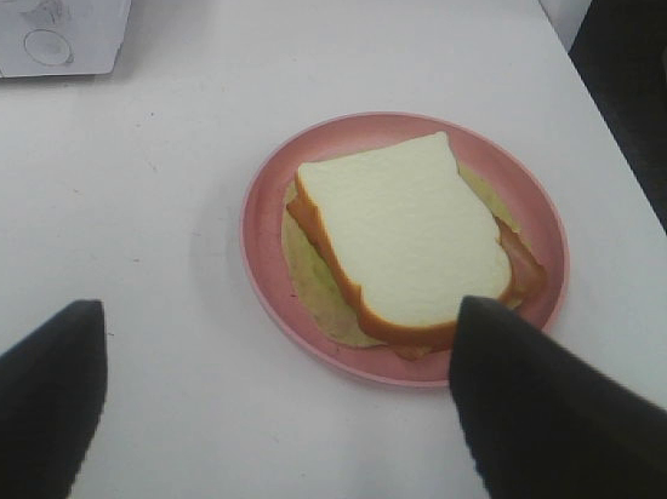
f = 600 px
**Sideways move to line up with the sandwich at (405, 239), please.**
8.0 cm to the right

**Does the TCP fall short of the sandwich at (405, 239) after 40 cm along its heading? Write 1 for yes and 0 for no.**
0

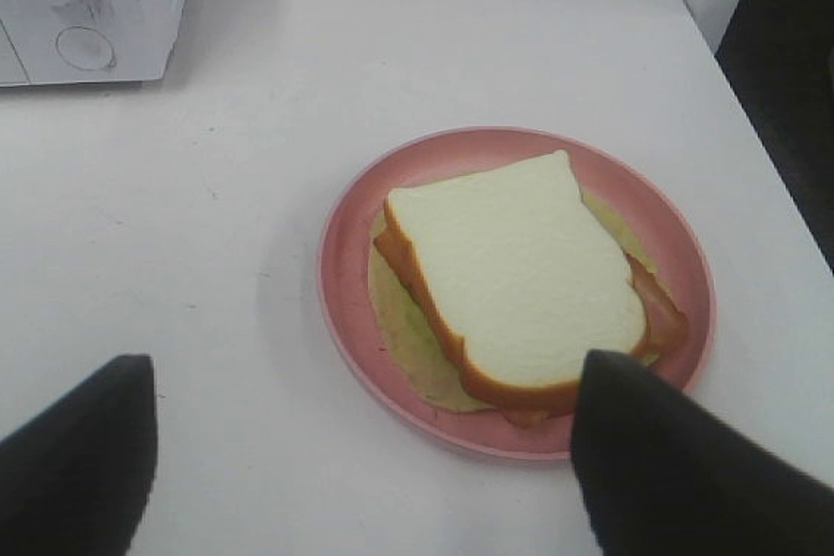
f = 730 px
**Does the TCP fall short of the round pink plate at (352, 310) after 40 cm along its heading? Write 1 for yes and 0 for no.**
0

